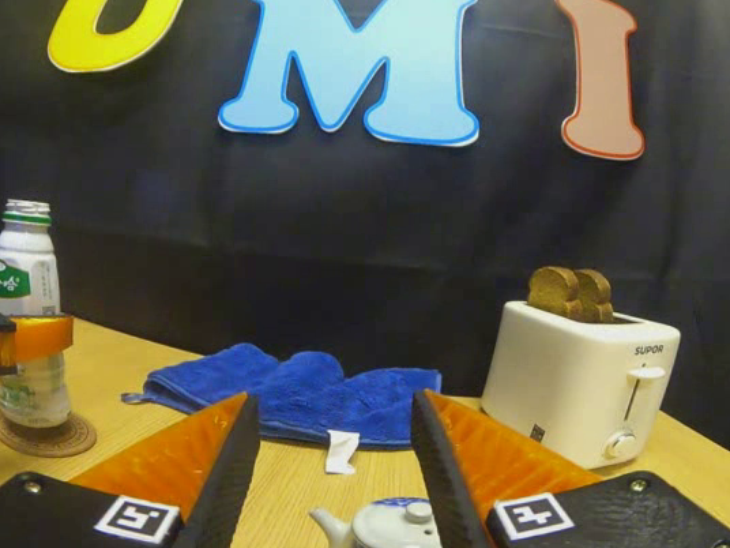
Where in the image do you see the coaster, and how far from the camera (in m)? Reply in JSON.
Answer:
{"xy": [46, 436], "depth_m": 0.271}

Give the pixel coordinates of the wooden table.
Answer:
[689, 475]

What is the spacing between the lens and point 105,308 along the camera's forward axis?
0.61m

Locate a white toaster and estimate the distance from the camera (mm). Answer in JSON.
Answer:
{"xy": [584, 368], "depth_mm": 330}

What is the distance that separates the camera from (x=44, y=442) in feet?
0.86

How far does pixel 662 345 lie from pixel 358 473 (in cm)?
29.4

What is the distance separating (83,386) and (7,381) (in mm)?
178

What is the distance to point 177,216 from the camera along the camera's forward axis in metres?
0.58

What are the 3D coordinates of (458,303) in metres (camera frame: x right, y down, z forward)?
(0.126, 0.047, 0.577)

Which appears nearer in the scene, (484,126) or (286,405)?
(286,405)

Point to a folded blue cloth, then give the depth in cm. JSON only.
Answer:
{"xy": [296, 390], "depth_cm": 44.4}

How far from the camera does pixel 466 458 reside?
108 mm

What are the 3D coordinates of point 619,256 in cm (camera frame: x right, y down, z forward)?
(37.2, -1.4, 55.6)

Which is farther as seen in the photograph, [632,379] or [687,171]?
[687,171]

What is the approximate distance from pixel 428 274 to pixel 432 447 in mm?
460

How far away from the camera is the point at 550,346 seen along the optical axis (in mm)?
384

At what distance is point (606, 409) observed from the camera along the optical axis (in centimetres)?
32.0

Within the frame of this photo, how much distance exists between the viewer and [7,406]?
0.791 ft

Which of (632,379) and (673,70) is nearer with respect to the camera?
(632,379)

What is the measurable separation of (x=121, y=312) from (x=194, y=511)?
0.64 m

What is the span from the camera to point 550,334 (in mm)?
388
